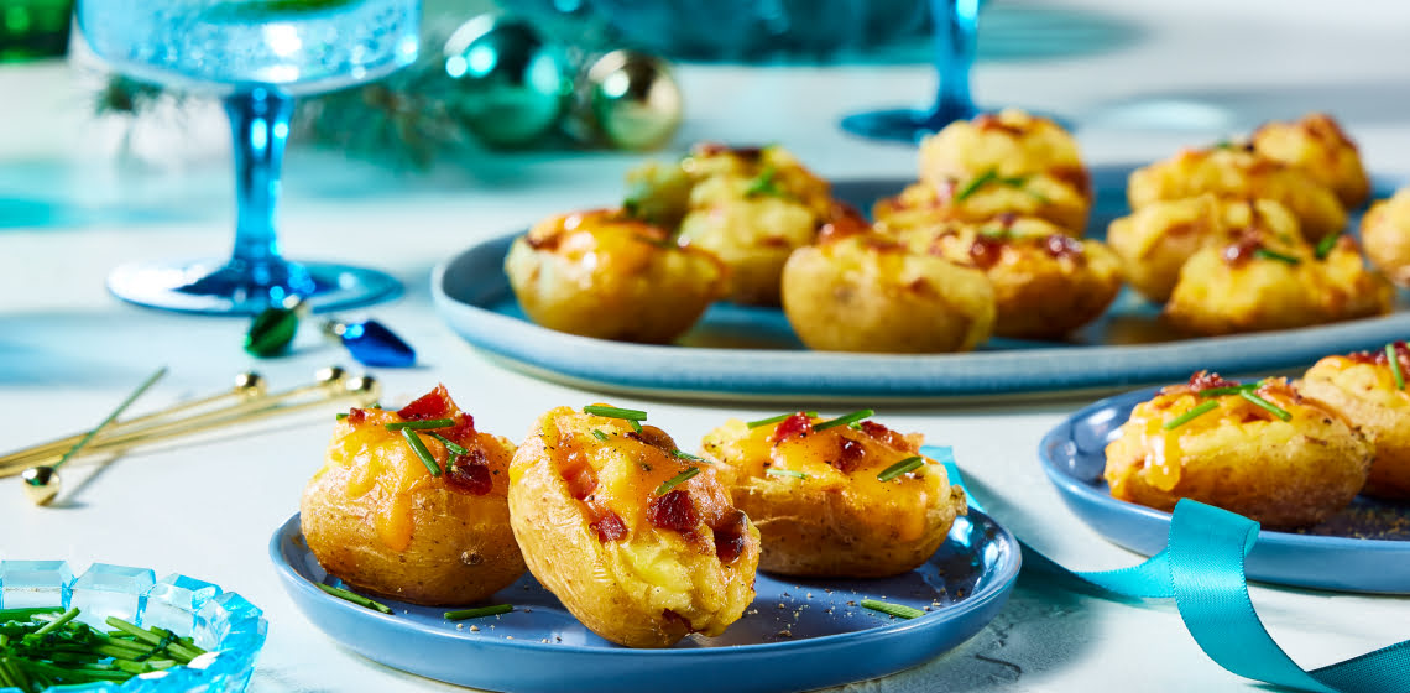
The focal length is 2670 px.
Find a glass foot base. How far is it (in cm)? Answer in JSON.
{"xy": [249, 287], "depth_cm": 68.9}
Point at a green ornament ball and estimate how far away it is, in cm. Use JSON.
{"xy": [505, 81], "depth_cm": 89.4}
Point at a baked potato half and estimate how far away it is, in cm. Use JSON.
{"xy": [1239, 452], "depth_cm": 50.9}
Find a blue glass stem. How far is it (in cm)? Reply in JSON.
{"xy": [260, 185], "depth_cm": 69.6}
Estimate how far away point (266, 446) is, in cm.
57.6
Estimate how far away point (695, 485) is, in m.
0.46
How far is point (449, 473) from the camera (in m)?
0.48
